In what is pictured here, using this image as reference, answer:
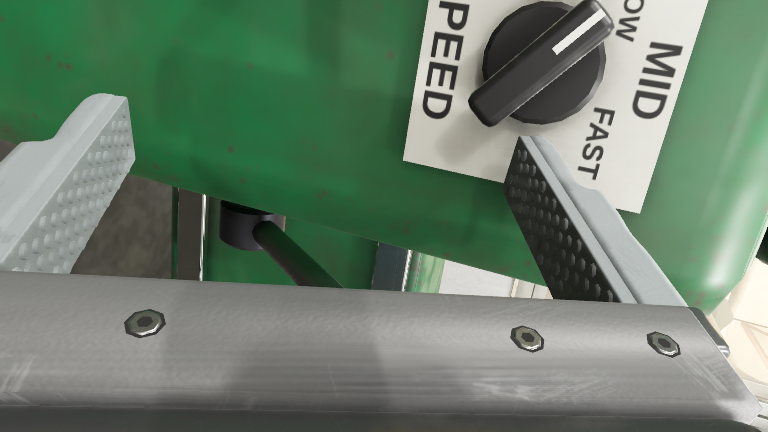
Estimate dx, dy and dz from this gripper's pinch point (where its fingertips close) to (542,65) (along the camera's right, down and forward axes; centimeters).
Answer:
(6.0, -2.1, -1.1)

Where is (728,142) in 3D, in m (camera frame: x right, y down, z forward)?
(0.108, -0.023, 0.171)

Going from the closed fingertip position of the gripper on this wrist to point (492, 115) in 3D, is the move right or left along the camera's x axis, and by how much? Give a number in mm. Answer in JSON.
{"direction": "right", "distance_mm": 47}

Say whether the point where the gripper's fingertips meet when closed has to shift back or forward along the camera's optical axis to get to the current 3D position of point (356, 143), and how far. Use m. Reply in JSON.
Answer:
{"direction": "forward", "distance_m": 0.050}

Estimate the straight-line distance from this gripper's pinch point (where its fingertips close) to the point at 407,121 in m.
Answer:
0.050

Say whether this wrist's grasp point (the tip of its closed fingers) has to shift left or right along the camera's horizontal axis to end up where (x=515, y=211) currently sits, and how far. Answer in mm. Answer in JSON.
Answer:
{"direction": "right", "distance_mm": 55}

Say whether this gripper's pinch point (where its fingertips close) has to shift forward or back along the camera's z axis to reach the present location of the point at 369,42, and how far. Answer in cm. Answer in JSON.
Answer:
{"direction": "forward", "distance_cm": 3.7}

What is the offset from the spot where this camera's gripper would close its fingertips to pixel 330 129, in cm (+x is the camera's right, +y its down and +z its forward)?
(-0.5, -1.3, 5.2)

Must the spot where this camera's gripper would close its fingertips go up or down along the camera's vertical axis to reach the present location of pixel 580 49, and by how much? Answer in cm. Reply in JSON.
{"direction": "up", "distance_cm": 2.4}

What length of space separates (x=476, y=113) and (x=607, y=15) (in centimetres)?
4.2

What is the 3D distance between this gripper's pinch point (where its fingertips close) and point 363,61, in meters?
0.055

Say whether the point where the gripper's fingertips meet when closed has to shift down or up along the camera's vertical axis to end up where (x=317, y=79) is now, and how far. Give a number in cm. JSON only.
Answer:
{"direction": "up", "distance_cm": 3.2}

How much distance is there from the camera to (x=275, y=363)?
6.6cm

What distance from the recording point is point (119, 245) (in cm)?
182.2

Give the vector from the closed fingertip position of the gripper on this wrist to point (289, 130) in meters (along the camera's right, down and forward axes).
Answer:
(-0.022, -0.014, 0.058)

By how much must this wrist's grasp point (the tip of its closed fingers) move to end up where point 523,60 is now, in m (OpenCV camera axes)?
(0.055, -0.023, -0.010)

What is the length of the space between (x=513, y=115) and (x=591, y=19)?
4.3cm

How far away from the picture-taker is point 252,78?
219 mm

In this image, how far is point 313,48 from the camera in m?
0.207

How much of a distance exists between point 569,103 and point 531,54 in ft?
0.096
